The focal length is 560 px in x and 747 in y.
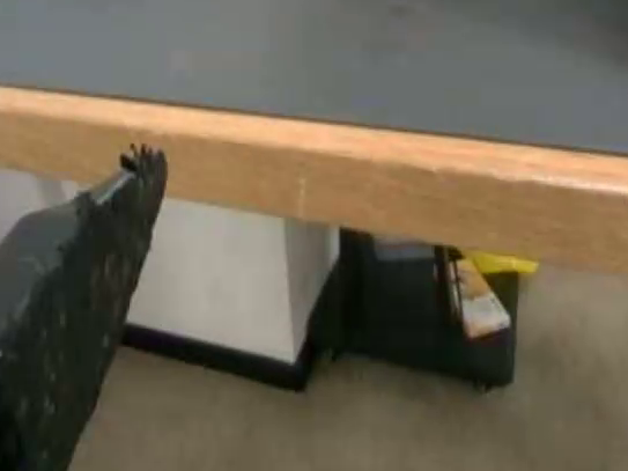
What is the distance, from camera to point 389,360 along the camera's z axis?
125.2cm

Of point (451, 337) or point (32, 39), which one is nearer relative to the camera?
point (32, 39)

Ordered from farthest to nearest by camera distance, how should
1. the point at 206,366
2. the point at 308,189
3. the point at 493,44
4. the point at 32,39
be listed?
the point at 206,366 → the point at 32,39 → the point at 493,44 → the point at 308,189

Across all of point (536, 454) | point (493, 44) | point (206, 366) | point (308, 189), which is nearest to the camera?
point (308, 189)

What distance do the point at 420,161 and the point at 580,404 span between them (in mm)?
1116

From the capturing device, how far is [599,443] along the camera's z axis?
108.2cm

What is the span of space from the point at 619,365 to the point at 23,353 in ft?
4.46

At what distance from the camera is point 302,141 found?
8.49 inches

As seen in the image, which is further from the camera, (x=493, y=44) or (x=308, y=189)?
(x=493, y=44)

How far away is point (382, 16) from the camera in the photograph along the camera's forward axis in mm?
322

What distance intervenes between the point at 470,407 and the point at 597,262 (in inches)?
41.09

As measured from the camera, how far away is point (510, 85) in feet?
0.77

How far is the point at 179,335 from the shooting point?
133.5 cm

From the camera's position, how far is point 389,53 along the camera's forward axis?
27.4 centimetres

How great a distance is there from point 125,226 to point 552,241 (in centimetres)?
14.1

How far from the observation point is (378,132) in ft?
0.71

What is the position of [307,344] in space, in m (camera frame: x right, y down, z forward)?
(-0.012, 0.178, 1.269)

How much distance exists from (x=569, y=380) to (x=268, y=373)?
64.9 cm

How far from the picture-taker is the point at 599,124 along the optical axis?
0.666 ft

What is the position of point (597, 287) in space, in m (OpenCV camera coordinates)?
(0.723, 0.100, 1.400)

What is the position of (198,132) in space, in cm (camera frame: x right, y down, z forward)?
(-4.7, -3.2, 23.1)

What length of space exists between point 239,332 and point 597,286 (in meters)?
0.89
